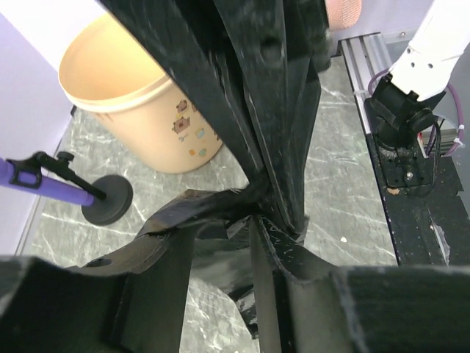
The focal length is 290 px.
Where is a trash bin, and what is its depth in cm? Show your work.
Position in the image: (110, 77)
Edge pixels: (74, 40), (195, 168)
Span in the image = sqrt((195 - 74)^2 + (168 - 40)^2) = 176 px
Actual span: about 30.5 cm
Depth = focal length * actual span / span in the image = 290 * 30.5 / 176 = 50.3 cm
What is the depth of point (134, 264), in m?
0.075
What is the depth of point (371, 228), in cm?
47.1
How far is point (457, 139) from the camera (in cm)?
49.5
